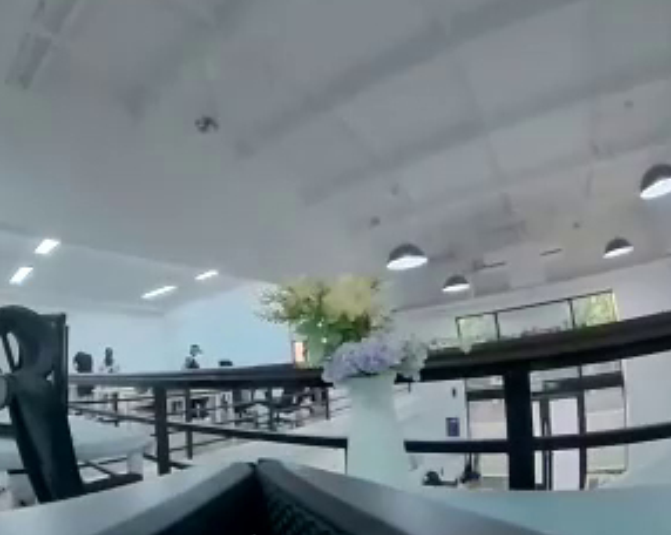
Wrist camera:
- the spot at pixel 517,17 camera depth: 2.811 m
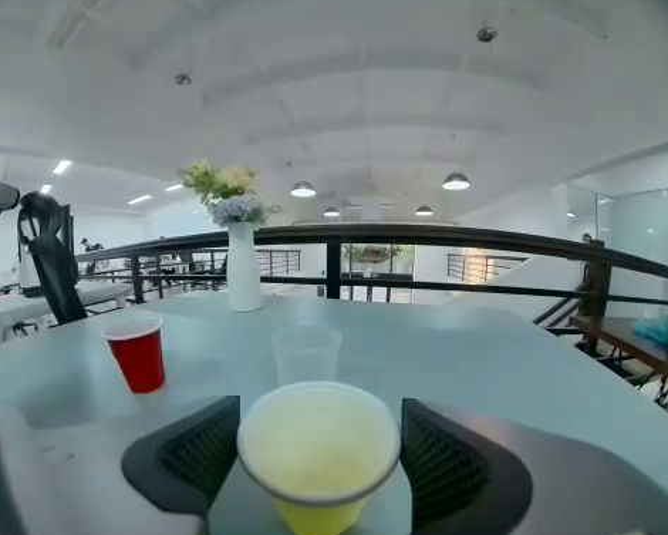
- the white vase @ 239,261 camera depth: 0.542 m
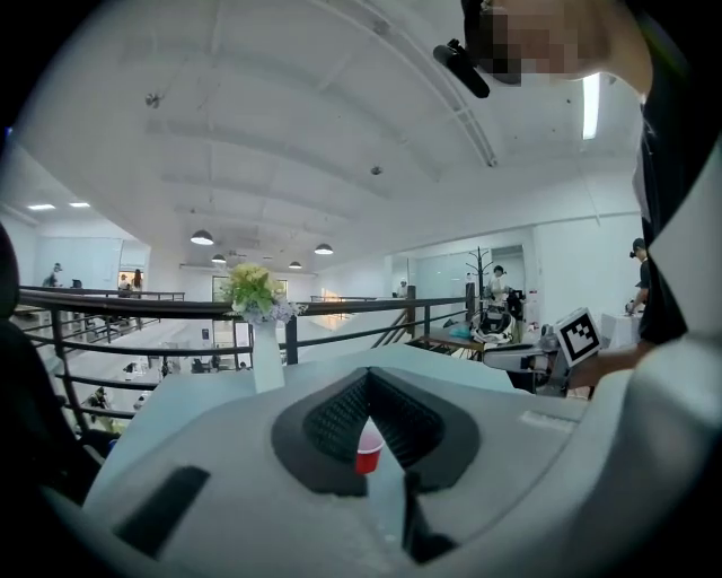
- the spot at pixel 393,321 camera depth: 3.571 m
